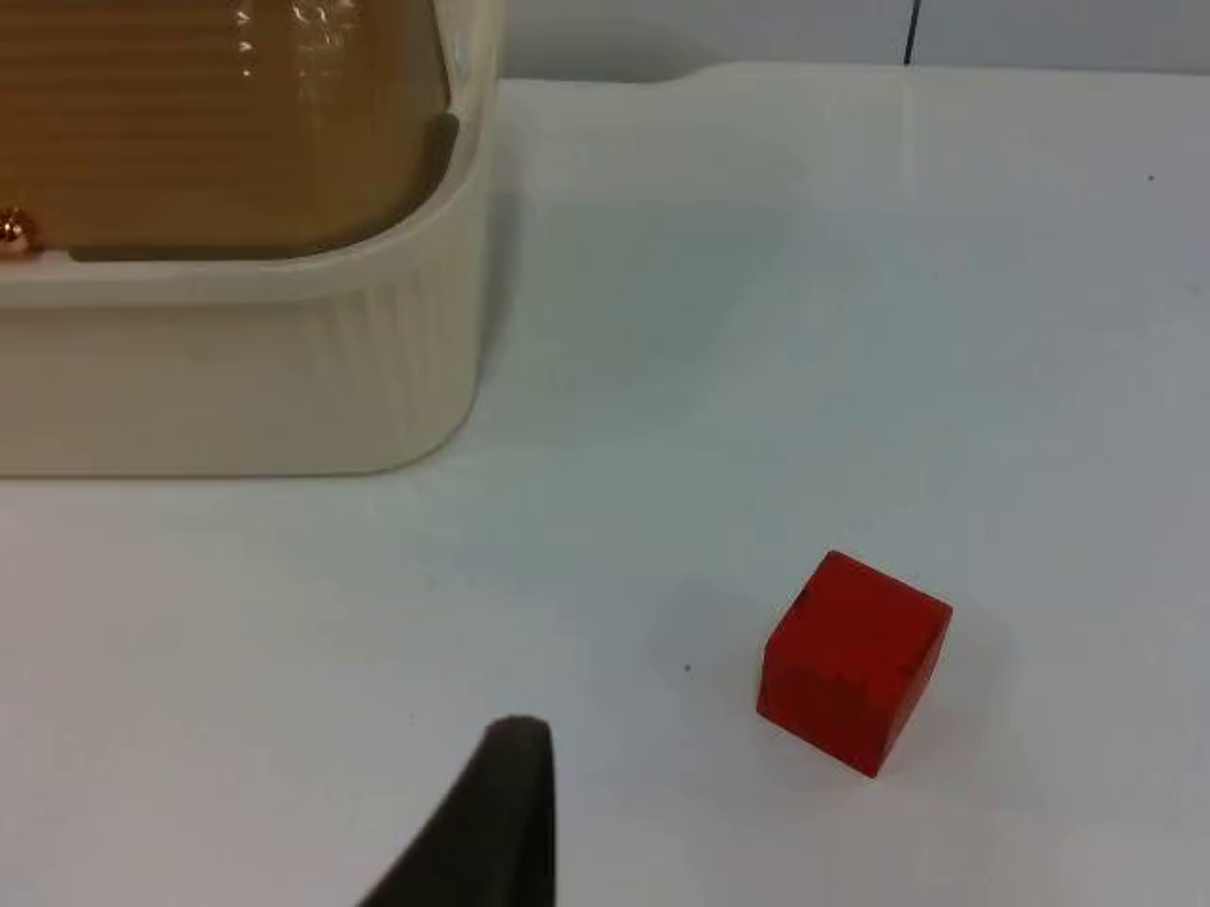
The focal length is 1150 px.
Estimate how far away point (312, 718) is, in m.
0.452
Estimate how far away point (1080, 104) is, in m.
0.701
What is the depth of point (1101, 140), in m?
0.678
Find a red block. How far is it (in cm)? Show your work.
Position in the image: (855, 660)
Edge pixels: (804, 739), (893, 579)
Size in the image = √((893 − 804)² + (739 − 579)²) = 183 px
Actual size ≈ 6.9 cm
Depth = focal length × actual size / size in the image = 1150 × 6.9 / 183 = 43.4 cm
